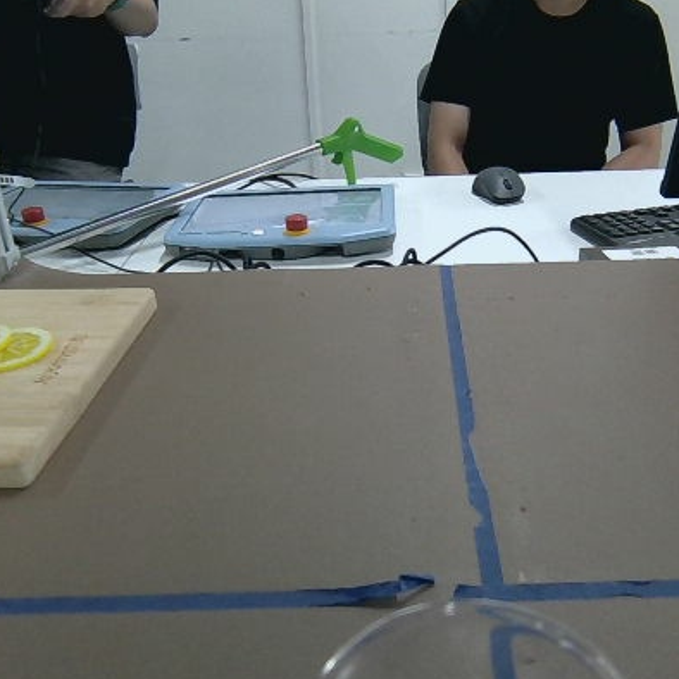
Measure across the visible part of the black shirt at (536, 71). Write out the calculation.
True span ≈ 49.4 cm
Edge pixels: (429, 73), (669, 69)
Apparent span = √((669 − 429)² + (73 − 69)²) = 240 px
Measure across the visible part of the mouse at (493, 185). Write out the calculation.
True span ≈ 7.8 cm
Edge pixels: (473, 185), (523, 185)
Apparent span = 523 − 473 = 50 px
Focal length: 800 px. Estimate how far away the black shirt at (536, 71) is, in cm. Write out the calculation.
Depth = focal length × true span ÷ apparent span = 800 × 49.4 ÷ 240 = 164.7 cm
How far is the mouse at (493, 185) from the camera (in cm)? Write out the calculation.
Depth = focal length × true span ÷ apparent span = 800 × 7.8 ÷ 50 = 124.8 cm
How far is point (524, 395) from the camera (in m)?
0.50
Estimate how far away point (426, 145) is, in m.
1.78
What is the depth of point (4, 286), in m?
0.65
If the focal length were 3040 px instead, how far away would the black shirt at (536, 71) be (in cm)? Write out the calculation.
Depth = focal length × true span ÷ apparent span = 3040 × 49.4 ÷ 240 = 625.7 cm
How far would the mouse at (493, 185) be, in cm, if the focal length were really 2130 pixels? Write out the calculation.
Depth = focal length × true span ÷ apparent span = 2130 × 7.8 ÷ 50 = 332.3 cm
